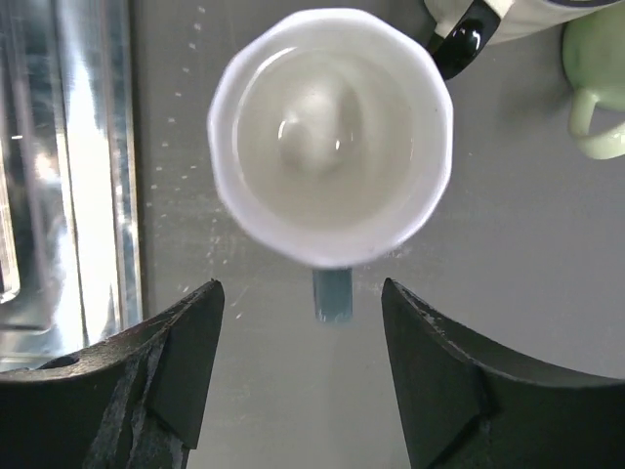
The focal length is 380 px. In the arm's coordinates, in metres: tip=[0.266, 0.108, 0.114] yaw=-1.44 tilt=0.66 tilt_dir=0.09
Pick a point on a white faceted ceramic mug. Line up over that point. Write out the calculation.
White faceted ceramic mug: pixel (376, 197)
Going straight down, the gripper lands at: (299, 234)
Gap right in the picture ≈ 0.025 m
Gap up in the picture ≈ 0.037 m
Picture right, in the arm's axes = (cos(yaw), sin(yaw)) = (cos(-1.44), sin(-1.44)) = (0.130, -0.991)
Picture up, in the arm's axes = (-sin(yaw), cos(yaw)) = (0.991, 0.130)
Move = gap right × picture right + gap up × picture up = 0.025 × (0.130, -0.991) + 0.037 × (0.991, 0.130) = (0.040, -0.020) m
Goal = tip + move = (0.266, 0.108) + (0.040, -0.020) = (0.306, 0.088) m
Length of the move = √(0.040² + (-0.020)²) = 0.045 m
Lined up before the move (within 0.02 m)? 0.045 ≥ 0.02, so no
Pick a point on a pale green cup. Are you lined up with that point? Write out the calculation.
Pale green cup: pixel (593, 48)
Going straight down, the gripper lands at: (299, 234)
Gap right in the picture ≈ 0.154 m
Gap up in the picture ≈ 0.109 m
Picture right, in the arm's axes = (cos(yaw), sin(yaw)) = (cos(-1.44), sin(-1.44)) = (0.130, -0.991)
Picture up, in the arm's axes = (-sin(yaw), cos(yaw)) = (0.991, 0.130)
Move = gap right × picture right + gap up × picture up = 0.154 × (0.130, -0.991) + 0.109 × (0.991, 0.130) = (0.128, -0.138) m
Goal = tip + move = (0.266, 0.108) + (0.128, -0.138) = (0.394, -0.030) m
Length of the move = √(0.128² + (-0.138)²) = 0.188 m
Lined up (within 0.02 m)? 0.188 ≥ 0.02, so no
